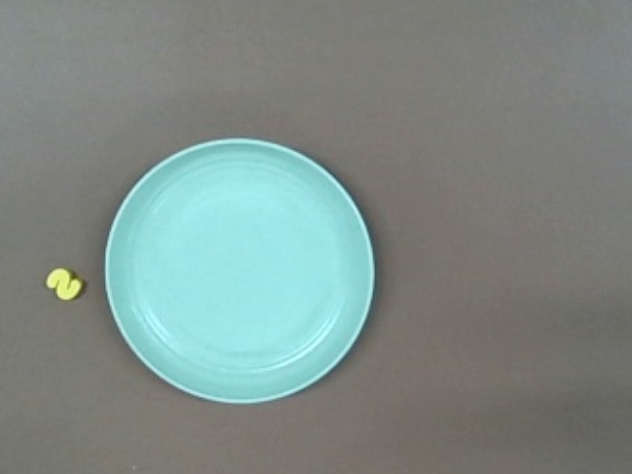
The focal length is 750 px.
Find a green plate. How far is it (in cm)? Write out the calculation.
Position in the image: (243, 271)
Endpoints: (104, 271), (375, 271)
Size in pixels = 375 - 104 = 271 px
True size ≈ 20.0 cm
Distance from the camera = focal length × true size / size in pixels = 750 × 20.0 / 271 = 55.4 cm
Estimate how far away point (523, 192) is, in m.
0.561
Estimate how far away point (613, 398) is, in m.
0.595
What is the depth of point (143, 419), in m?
0.600
